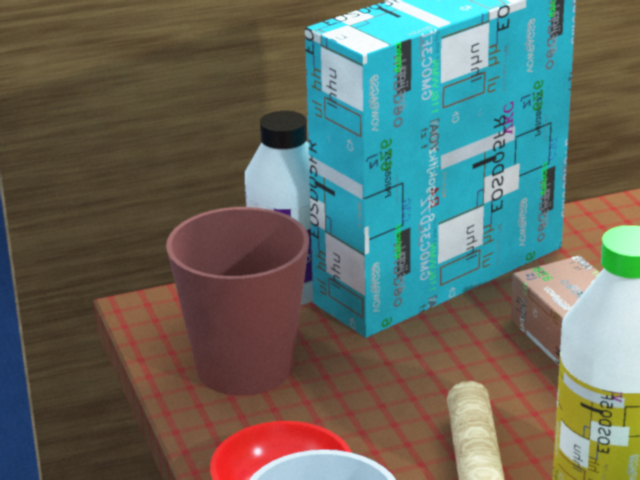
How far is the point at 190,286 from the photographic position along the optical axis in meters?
0.980

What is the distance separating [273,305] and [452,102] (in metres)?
0.173

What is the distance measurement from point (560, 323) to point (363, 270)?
0.126 meters

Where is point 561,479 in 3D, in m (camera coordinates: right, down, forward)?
(0.129, 0.128, 0.890)

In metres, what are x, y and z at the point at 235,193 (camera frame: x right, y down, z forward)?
(-0.076, -0.042, 1.499)

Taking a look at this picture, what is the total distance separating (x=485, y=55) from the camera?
103.8 centimetres

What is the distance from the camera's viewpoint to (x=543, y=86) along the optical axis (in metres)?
1.084

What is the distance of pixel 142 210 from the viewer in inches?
58.03

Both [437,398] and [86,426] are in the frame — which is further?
[86,426]

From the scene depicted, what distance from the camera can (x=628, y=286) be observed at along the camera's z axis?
82.9 centimetres

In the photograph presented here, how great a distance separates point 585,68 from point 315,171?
0.583 meters

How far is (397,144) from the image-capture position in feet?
3.344

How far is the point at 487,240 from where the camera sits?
1.109m

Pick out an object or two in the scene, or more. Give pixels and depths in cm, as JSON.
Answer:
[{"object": "cup", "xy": [240, 309], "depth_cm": 97.7}]

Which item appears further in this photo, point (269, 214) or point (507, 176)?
point (507, 176)

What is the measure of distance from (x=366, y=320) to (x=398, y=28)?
18.9cm

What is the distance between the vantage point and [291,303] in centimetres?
99.6

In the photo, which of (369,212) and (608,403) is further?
(369,212)
